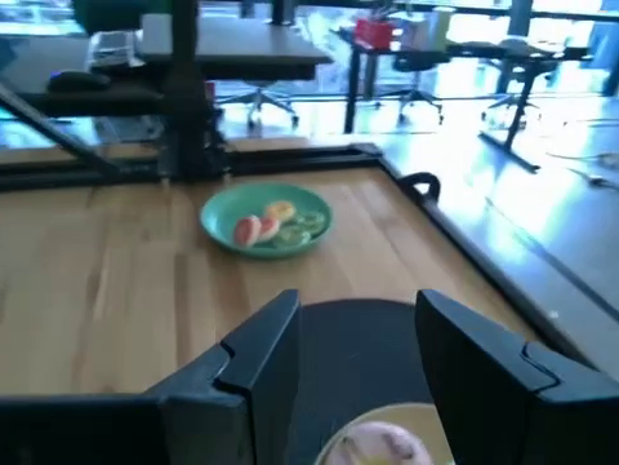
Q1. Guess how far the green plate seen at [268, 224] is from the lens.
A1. approx. 61.1 cm

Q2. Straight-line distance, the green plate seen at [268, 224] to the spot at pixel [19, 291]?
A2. approx. 31.5 cm

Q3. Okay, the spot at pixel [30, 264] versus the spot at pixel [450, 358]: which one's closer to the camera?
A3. the spot at pixel [450, 358]

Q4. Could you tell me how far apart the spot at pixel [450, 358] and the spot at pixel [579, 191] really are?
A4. approx. 326.4 cm

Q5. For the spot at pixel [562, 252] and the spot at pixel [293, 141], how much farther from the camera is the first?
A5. approx. 121.0 cm

